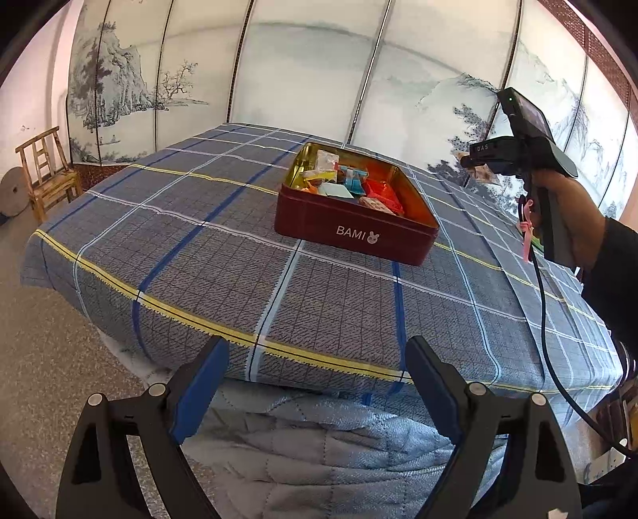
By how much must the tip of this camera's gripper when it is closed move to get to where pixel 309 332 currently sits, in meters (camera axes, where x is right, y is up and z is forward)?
(-0.006, -0.008, 0.038)

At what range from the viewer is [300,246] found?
0.24 meters

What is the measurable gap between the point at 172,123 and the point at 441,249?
1.25m

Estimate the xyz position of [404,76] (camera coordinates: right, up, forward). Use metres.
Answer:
(0.308, 0.684, 0.624)

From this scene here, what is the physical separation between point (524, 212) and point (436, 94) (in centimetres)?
75.9

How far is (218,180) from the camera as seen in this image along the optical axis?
32.0 centimetres

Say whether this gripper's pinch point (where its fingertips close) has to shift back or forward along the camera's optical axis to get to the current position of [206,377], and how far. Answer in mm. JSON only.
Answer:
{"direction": "back", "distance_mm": 49}

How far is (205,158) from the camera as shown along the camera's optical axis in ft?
1.25

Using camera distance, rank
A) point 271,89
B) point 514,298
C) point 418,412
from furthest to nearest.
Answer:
point 271,89 → point 514,298 → point 418,412

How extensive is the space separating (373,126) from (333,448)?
93.2 cm

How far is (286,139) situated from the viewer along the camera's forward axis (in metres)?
0.59

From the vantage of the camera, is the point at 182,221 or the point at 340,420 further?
the point at 182,221

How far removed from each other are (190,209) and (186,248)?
7.3 centimetres

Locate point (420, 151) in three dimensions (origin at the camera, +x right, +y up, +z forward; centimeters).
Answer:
(39.1, 45.5, 79.5)

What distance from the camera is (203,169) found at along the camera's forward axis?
0.34 meters

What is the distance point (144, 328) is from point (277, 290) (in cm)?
11.5

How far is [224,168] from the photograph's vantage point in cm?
35.6

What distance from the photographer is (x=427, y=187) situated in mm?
549

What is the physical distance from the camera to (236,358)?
15.4 cm

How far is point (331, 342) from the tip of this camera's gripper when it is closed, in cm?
3.9

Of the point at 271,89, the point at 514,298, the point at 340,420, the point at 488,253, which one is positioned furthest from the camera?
the point at 271,89

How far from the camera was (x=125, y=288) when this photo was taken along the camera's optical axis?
157 mm

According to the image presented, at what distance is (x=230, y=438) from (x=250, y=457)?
2.7 centimetres

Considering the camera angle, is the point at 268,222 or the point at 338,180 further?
the point at 338,180

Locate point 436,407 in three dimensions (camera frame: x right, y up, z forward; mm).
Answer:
(43, -49, 71)

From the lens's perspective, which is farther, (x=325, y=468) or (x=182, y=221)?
(x=182, y=221)

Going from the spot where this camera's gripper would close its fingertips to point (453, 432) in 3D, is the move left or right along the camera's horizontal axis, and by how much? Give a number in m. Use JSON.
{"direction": "right", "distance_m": 0.043}
